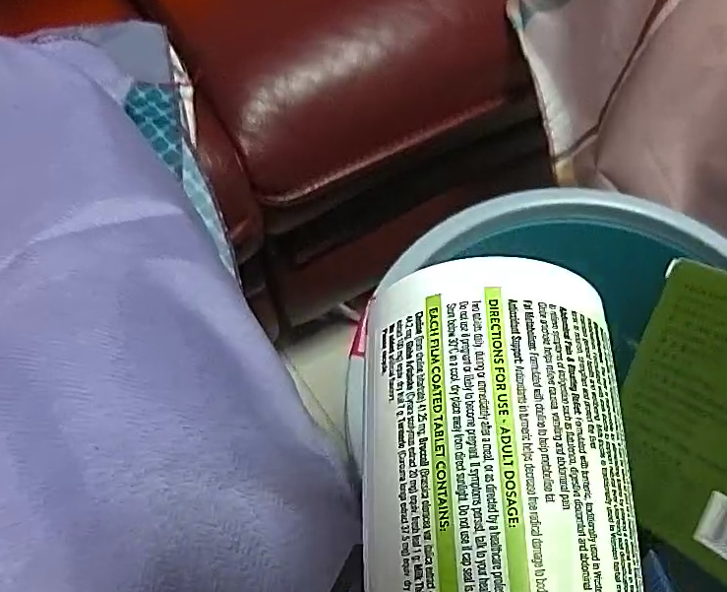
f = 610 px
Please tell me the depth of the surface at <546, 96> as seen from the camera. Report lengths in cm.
Its depth is about 40.6 cm.

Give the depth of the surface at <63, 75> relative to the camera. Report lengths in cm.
Depth: 28.5 cm.

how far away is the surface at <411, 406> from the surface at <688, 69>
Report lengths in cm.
28.9 cm or so.

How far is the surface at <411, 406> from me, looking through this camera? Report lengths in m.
The surface at <411, 406> sits about 0.097 m away.

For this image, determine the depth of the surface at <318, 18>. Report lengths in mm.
Looks like 441 mm.

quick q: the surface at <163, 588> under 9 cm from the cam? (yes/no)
no

